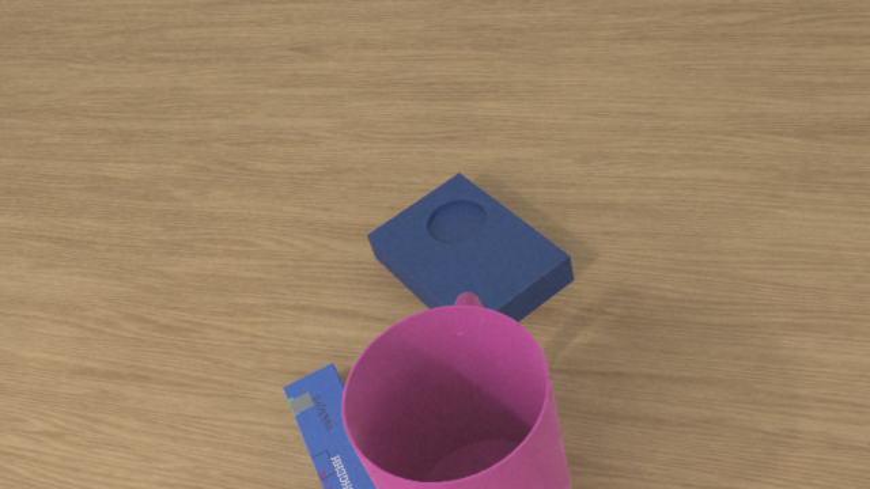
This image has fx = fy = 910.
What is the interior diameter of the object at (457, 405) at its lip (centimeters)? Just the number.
9.0
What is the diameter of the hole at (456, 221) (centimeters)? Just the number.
4.0
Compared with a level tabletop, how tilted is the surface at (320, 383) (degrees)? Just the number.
0
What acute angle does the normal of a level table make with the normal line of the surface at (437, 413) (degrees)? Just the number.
89
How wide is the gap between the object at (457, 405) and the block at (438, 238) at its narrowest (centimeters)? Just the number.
3.5
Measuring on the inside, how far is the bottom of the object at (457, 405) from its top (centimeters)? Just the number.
11.7
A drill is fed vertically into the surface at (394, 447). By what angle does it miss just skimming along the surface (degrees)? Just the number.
1
